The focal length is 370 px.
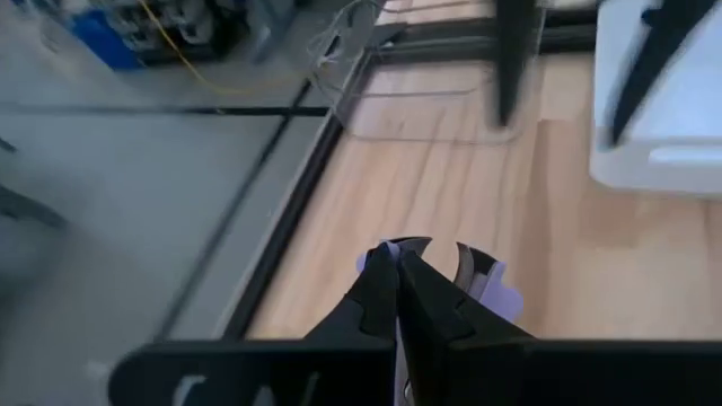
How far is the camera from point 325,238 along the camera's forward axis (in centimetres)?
42.3

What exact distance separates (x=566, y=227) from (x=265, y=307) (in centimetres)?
31.6

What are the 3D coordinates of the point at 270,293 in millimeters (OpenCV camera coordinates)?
(-104, 97, 406)

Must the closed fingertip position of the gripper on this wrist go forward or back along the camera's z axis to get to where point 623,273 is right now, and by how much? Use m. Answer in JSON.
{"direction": "forward", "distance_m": 0.192}

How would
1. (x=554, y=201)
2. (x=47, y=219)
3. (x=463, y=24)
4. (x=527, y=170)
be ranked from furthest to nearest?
(x=47, y=219) > (x=463, y=24) > (x=527, y=170) > (x=554, y=201)

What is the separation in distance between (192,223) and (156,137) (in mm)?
947

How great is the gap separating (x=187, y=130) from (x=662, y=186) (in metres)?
2.452

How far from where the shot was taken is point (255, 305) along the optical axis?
397 millimetres

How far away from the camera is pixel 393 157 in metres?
0.458

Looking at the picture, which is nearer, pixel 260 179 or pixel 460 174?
pixel 460 174

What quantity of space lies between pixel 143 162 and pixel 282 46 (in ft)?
3.884

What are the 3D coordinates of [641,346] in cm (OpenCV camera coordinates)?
(2.7, 1.4, 3.5)

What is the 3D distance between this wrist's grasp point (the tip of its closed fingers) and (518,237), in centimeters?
27.6

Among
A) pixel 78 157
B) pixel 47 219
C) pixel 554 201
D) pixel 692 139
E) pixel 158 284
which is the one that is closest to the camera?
pixel 692 139

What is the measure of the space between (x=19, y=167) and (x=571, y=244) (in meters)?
3.740

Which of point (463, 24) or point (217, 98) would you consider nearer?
point (463, 24)

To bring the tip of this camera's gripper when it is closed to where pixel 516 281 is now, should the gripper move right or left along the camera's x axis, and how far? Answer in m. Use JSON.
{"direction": "right", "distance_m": 0.126}

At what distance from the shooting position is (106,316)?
1631 mm

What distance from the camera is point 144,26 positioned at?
268.1cm

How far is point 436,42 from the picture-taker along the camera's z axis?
539mm

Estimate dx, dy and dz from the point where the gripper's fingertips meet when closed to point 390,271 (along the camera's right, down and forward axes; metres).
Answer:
(-0.004, -0.003, -0.020)

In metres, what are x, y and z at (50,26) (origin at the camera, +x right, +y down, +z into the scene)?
(-3.525, -2.022, 4.066)

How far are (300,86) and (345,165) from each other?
6.015 ft

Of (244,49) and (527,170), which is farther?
(244,49)

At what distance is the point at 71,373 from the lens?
4.948 ft

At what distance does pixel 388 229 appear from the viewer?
0.402m

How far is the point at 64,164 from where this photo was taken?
256.0 centimetres
